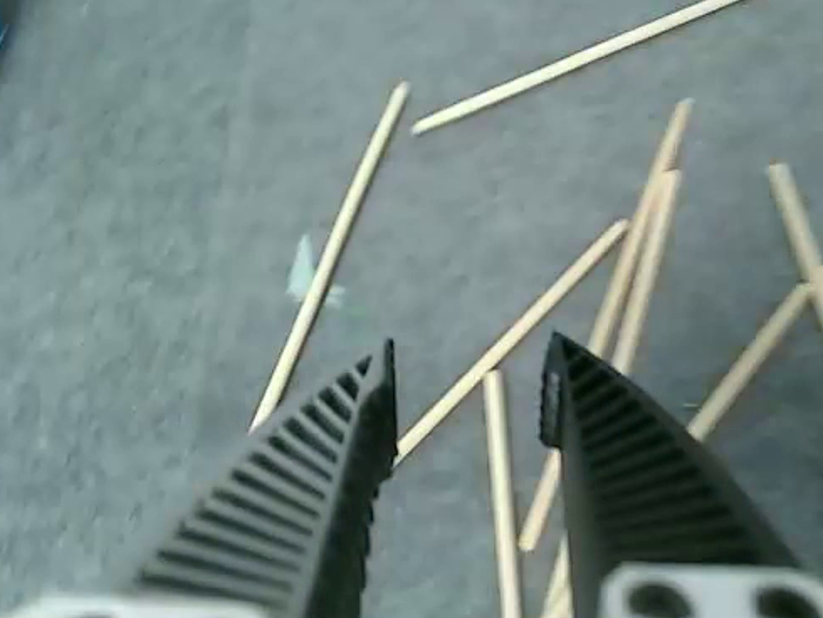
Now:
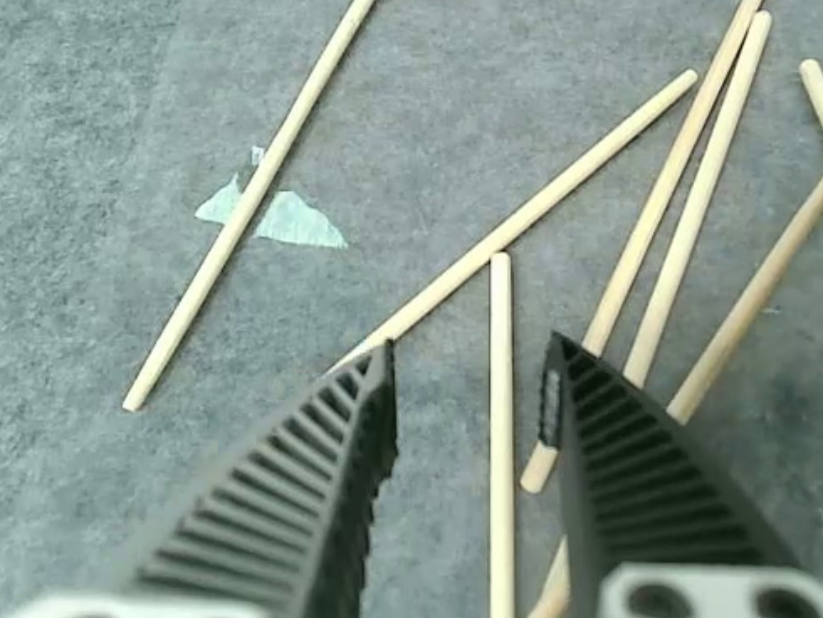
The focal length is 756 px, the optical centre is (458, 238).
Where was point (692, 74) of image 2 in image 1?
[624, 221]
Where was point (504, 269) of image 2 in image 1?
[497, 381]
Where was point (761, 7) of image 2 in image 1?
[671, 165]
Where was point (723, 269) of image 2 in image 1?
[652, 373]
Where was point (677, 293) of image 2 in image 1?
hidden
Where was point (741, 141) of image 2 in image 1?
[660, 273]
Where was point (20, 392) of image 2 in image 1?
[135, 496]
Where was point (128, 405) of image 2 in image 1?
hidden
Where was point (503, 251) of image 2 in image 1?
[494, 367]
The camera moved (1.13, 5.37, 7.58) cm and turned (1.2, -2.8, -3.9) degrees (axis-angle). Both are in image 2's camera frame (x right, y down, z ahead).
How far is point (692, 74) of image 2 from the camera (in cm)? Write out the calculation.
Match in image 1: (624, 221)
Lens distortion: small
With the camera's turn undone = (624, 221) rotated by (-1.2, 2.8, 3.9) degrees = (663, 249)
Shift in y = 249 - 74 = 175 px
Pixels from centre = 249 - 238 = 11 px
Depth = (focal length × move down - pixels from centre × move ahead) / shift = (756 × 5.37 - 11 × 7.58) / 175 = (4059.72 - 83.38) / 175 = 3976.34 / 175 = 22.7 cm
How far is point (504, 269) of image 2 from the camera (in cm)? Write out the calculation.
Match in image 1: (497, 381)
Lens distortion: small
With the camera's turn undone = (497, 381) rotated by (-1.2, 2.8, 3.9) degrees = (524, 402)
Shift in y = 402 - 269 = 133 px
Pixels from centre = 402 - 238 = 164 px
Depth = (focal length × move down - pixels from centre × move ahead) / shift = (756 × 5.37 - 164 × 7.58) / 133 = (4059.72 - 1243.12) / 133 = 2816.6 / 133 = 21.2 cm
